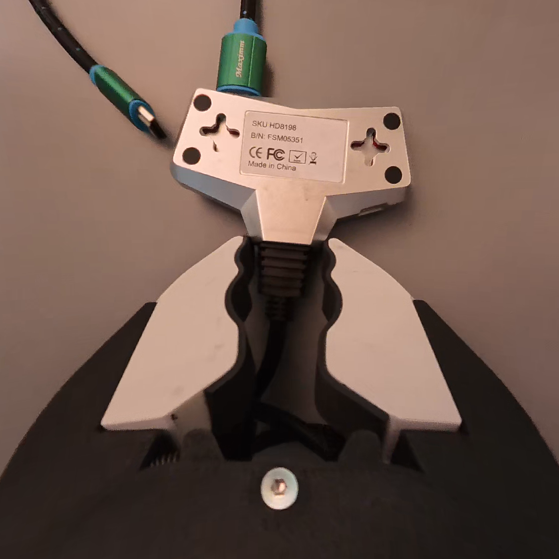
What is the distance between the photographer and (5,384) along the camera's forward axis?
0.169m

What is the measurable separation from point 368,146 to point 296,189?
0.036m

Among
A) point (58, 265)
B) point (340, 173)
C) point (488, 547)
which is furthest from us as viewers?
point (58, 265)

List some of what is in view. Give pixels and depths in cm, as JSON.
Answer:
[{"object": "grey worktop", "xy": [529, 88], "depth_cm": 13.4}, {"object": "silver switch", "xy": [292, 150], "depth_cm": 12.7}]

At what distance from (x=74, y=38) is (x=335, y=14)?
0.126 metres

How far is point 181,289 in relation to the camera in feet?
0.325

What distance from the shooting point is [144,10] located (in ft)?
0.502

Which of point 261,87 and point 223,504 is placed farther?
point 261,87

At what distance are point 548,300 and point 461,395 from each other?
10.6cm

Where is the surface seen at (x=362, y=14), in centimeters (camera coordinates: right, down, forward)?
(3.9, -12.4, 14.1)

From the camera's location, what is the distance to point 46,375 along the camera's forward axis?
16.6cm

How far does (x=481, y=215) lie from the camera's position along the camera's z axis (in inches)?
5.46

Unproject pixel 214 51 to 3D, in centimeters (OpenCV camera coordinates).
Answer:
(-3.1, -11.1, 15.0)

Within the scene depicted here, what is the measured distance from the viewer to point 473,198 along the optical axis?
139 millimetres

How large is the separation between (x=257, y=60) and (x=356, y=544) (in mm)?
160

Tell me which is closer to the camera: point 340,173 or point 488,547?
point 488,547

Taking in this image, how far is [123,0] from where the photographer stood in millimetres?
154

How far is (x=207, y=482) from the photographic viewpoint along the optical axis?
2.08 inches
